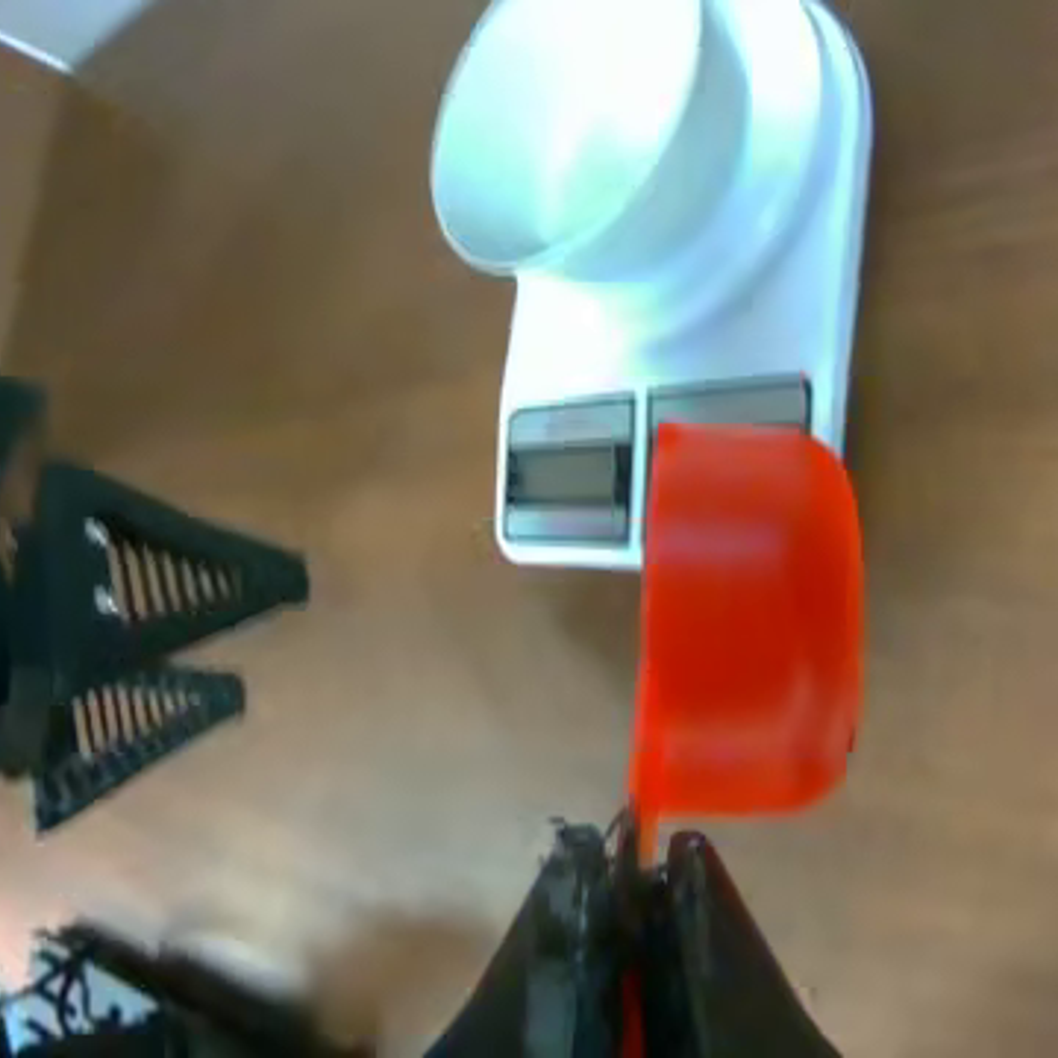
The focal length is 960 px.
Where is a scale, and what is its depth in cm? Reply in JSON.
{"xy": [706, 339], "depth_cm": 33.4}
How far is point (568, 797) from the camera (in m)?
0.366
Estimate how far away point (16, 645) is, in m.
0.232
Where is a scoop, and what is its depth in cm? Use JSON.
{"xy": [747, 721], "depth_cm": 9.7}
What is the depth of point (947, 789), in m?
0.277
